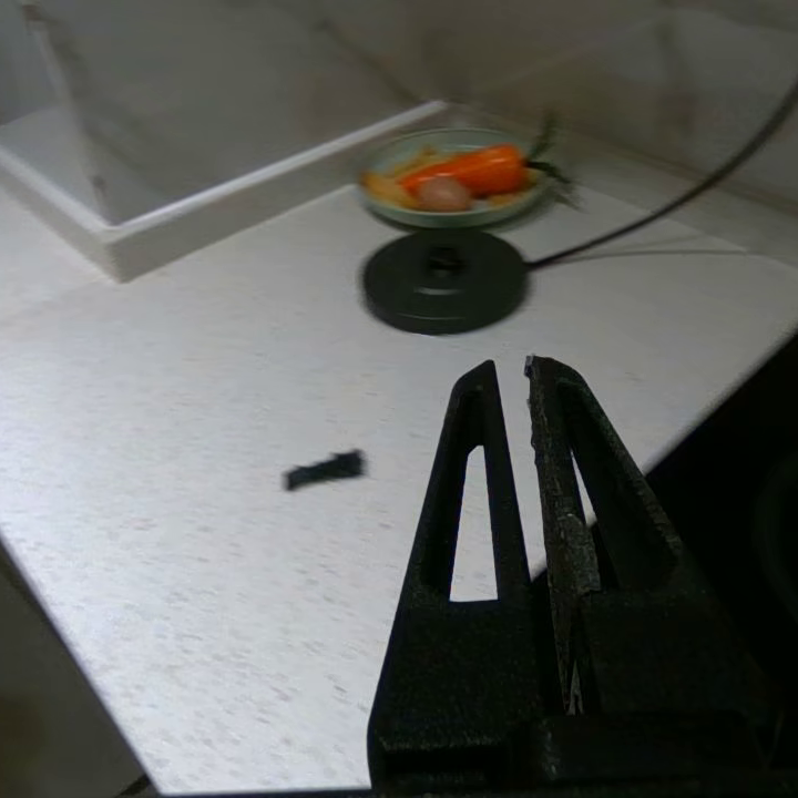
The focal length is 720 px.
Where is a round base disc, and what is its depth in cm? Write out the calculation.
Position in the image: (448, 275)
Endpoints: (362, 282), (527, 282)
Span in pixels = 527 - 362 = 165 px
Real span ≈ 13.6 cm
Distance from the camera = focal length × real span / span in pixels = 720 × 13.6 / 165 = 59.3 cm
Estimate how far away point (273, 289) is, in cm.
61.7
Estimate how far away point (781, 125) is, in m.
0.581
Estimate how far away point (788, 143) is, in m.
0.585
